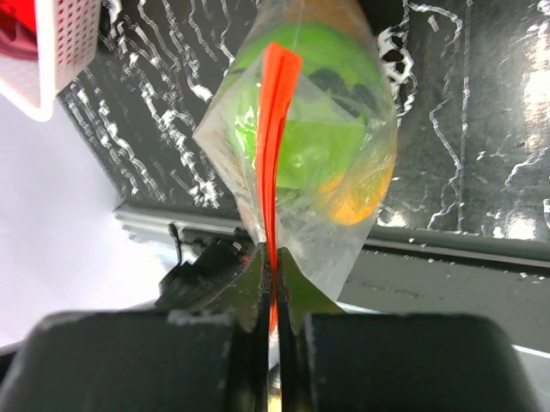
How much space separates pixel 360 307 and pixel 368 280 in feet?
0.22

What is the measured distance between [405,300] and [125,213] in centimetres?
55.8

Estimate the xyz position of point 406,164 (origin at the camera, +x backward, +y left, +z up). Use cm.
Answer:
(-32.1, -12.3, 4.3)

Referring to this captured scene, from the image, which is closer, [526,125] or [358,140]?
[358,140]

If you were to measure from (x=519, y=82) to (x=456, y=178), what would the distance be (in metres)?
0.09

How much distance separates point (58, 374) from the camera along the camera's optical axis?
31 millimetres

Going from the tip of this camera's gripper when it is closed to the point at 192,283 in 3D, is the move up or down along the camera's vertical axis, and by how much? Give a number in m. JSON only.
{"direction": "down", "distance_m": 0.085}

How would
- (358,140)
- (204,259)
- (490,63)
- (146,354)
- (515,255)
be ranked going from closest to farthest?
(146,354) < (358,140) < (490,63) < (515,255) < (204,259)

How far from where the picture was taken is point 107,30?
399 mm

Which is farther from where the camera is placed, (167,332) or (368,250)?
(368,250)

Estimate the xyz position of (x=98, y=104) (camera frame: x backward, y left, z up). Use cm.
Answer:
(-50.2, 27.1, 15.9)

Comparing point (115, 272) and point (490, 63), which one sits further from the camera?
point (115, 272)

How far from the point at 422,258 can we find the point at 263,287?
33.6 cm

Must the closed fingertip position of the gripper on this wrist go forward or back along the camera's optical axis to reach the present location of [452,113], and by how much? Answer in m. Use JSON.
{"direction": "forward", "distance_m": 0.124}

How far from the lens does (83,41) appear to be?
1.238 feet

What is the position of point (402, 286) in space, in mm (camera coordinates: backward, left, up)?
(-422, -156, -97)

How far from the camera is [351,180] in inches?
7.03

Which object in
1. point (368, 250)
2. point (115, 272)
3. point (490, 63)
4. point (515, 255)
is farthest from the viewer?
point (115, 272)

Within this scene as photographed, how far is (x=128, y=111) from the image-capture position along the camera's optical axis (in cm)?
47.7

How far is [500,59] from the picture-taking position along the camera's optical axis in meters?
0.23

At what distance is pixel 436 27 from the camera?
242mm

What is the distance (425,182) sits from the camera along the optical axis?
32.3 cm

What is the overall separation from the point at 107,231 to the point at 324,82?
2.215 ft

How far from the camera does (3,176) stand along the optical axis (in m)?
0.54

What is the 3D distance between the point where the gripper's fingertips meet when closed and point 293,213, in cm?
2.5

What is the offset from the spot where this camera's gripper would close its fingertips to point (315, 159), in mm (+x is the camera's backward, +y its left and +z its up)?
(-9, -19, 43)

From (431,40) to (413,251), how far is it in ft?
0.75
